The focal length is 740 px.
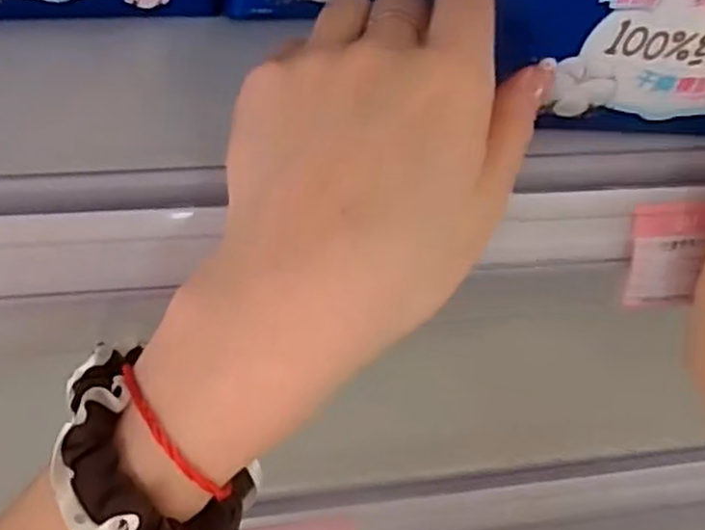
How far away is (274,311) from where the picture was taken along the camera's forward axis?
0.18 m

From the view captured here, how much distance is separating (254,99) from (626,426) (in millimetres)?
342

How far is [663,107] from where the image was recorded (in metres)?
0.28

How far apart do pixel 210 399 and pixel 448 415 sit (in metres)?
0.33

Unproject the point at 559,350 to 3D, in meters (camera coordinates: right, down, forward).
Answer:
(0.122, 0.051, 0.476)

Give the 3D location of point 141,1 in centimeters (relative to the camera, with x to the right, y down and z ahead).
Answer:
(-8.9, -11.1, 29.4)

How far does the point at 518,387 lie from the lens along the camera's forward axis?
478mm

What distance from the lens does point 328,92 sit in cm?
19.5

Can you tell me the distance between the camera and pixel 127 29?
0.30 meters

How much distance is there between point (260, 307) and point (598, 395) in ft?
1.09

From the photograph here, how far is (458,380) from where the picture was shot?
0.49 metres

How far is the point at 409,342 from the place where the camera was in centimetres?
49.6

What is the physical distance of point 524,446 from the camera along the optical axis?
0.47 m

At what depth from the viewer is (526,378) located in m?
0.48

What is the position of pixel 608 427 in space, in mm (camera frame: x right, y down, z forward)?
(144, 93, 459)
